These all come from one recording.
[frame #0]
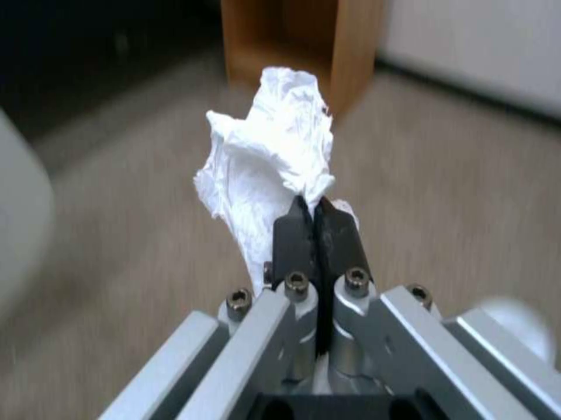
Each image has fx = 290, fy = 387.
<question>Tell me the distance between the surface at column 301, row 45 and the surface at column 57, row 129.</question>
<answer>The distance from the surface at column 301, row 45 to the surface at column 57, row 129 is 788 millimetres.</answer>
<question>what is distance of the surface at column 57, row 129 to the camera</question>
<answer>The surface at column 57, row 129 sits 803 millimetres from the camera.</answer>
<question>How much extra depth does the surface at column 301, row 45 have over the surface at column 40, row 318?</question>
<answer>The depth of the surface at column 301, row 45 exceeds that of the surface at column 40, row 318 by 541 millimetres.</answer>
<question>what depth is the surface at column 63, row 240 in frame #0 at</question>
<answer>In camera coordinates, the surface at column 63, row 240 in frame #0 has a depth of 570 millimetres.</answer>
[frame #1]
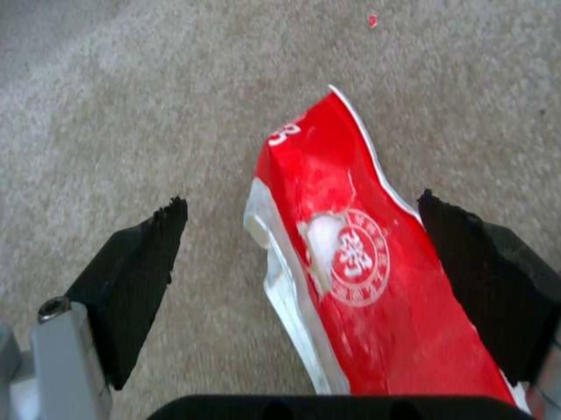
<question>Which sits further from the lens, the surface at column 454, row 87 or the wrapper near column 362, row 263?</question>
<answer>Between the surface at column 454, row 87 and the wrapper near column 362, row 263, the one that lies farther from the camera is the surface at column 454, row 87.</answer>
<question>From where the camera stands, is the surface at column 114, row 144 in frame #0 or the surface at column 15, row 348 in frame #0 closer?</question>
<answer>The surface at column 114, row 144 in frame #0 and the surface at column 15, row 348 in frame #0 differ in depth, and the closer of them is the surface at column 15, row 348 in frame #0.</answer>
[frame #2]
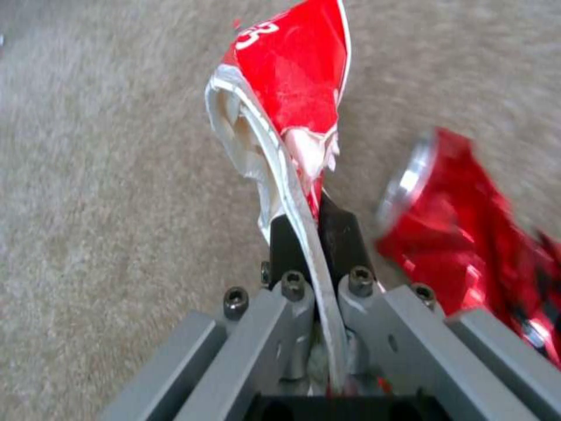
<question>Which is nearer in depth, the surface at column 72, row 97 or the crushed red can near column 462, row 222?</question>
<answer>Between the surface at column 72, row 97 and the crushed red can near column 462, row 222, the one closer to the camera is the crushed red can near column 462, row 222.</answer>
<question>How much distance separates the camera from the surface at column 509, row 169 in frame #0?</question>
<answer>The distance between the lens and the surface at column 509, row 169 in frame #0 is 725 millimetres.</answer>
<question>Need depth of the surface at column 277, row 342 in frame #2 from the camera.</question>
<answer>The surface at column 277, row 342 in frame #2 has a depth from the camera of 78 millimetres.</answer>
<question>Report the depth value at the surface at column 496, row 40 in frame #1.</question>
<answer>The camera is separated from the surface at column 496, row 40 in frame #1 by 189 millimetres.</answer>
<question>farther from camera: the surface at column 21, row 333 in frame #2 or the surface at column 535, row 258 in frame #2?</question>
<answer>Checking the surface at column 21, row 333 in frame #2 against the surface at column 535, row 258 in frame #2, the farther from the camera turns out to be the surface at column 21, row 333 in frame #2.</answer>
